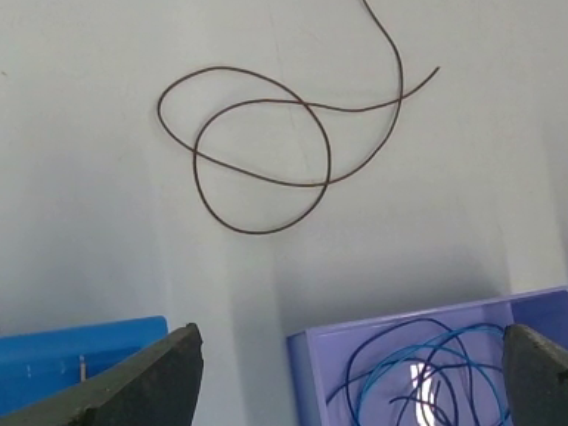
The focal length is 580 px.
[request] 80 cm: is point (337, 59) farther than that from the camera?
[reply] nope
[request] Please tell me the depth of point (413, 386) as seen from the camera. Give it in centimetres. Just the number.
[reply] 36.7
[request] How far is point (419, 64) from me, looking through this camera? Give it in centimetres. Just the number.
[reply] 43.3
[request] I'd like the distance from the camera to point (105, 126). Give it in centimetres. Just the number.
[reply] 38.4
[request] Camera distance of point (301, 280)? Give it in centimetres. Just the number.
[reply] 37.8
